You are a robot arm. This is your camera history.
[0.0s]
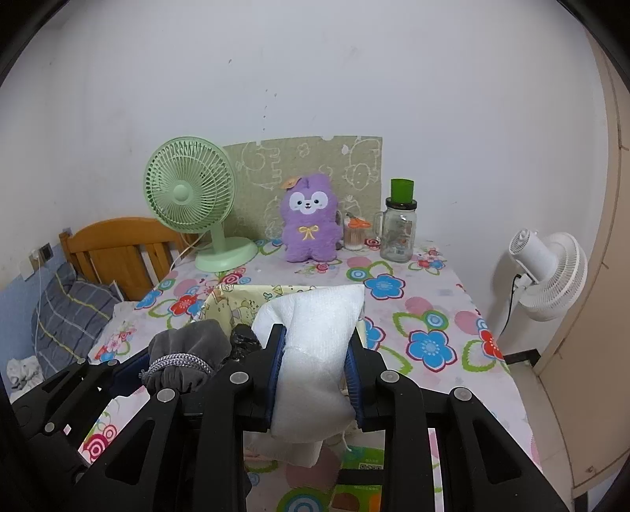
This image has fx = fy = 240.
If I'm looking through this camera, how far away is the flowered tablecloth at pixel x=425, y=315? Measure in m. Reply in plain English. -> From where the picture was taken, the flowered tablecloth at pixel x=425, y=315 is about 0.381 m away.
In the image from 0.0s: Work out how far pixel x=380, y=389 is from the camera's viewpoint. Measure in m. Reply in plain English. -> Pixel x=380, y=389 is at a depth of 0.073 m.
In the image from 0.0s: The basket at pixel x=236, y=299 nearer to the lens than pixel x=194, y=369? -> Nope
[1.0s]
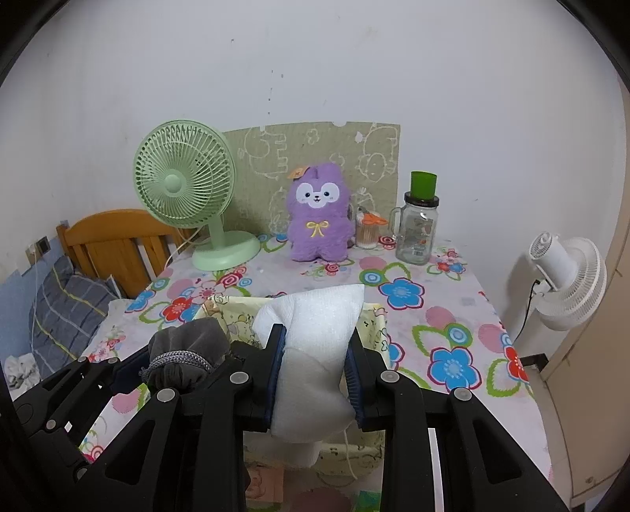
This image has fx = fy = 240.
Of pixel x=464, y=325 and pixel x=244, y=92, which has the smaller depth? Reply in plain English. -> Of pixel x=464, y=325 and pixel x=244, y=92, the shallower in depth is pixel x=464, y=325.
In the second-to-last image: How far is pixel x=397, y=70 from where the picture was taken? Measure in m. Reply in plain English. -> Relative to the camera, pixel x=397, y=70 sits at a depth of 0.427 m.
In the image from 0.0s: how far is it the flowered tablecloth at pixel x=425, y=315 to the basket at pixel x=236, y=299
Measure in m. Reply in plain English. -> The segment joining the flowered tablecloth at pixel x=425, y=315 and the basket at pixel x=236, y=299 has a length of 0.308 m.
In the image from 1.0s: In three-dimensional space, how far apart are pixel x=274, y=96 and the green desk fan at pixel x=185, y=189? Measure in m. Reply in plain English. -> Taking depth into account, pixel x=274, y=96 and the green desk fan at pixel x=185, y=189 are 0.304 m apart.
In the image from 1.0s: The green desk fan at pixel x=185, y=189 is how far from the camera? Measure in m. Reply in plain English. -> The green desk fan at pixel x=185, y=189 lies at roughly 0.362 m from the camera.
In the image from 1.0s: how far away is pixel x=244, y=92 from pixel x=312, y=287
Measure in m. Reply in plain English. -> The distance of pixel x=312, y=287 from pixel x=244, y=92 is about 0.480 m.
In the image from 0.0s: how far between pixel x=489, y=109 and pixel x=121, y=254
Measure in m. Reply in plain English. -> Pixel x=489, y=109 and pixel x=121, y=254 are 1.357 m apart.
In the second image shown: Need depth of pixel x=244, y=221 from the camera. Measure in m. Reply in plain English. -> Pixel x=244, y=221 appears at a camera distance of 0.632 m.
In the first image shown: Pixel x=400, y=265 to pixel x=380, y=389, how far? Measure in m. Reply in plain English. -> The segment joining pixel x=400, y=265 and pixel x=380, y=389 has a length of 0.491 m.
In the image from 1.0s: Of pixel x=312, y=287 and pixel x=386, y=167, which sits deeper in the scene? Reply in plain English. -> Of pixel x=312, y=287 and pixel x=386, y=167, the one with the larger depth is pixel x=386, y=167.
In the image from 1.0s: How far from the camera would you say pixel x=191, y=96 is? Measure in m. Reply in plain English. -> The distance between the camera and pixel x=191, y=96 comes out to 0.448 m.
